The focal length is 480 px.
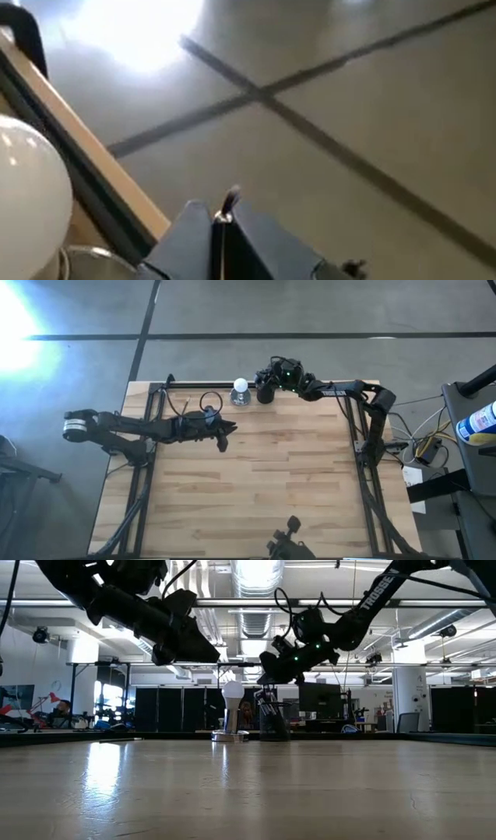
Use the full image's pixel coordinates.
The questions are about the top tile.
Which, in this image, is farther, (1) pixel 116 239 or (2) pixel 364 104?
(2) pixel 364 104

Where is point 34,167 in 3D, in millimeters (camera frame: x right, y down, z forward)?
(-65, 8, 136)

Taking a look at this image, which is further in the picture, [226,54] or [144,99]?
[226,54]

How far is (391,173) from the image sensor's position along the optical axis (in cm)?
168.4

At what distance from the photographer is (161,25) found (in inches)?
92.53

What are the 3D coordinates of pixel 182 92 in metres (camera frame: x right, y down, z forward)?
(-0.272, -0.190, 1.914)

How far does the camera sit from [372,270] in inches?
53.67

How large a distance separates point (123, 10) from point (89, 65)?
553mm

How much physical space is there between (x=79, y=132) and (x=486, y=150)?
5.879 feet

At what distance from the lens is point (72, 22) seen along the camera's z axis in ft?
7.476

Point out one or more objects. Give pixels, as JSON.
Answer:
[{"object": "thin brush", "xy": [222, 250]}]

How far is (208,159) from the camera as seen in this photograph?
5.337 feet

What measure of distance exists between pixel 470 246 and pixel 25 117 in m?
1.420

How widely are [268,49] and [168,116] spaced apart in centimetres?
70.6

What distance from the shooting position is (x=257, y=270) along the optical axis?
3.10 inches

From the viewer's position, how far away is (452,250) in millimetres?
1460

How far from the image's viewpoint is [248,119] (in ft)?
5.980

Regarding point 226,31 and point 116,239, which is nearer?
point 116,239
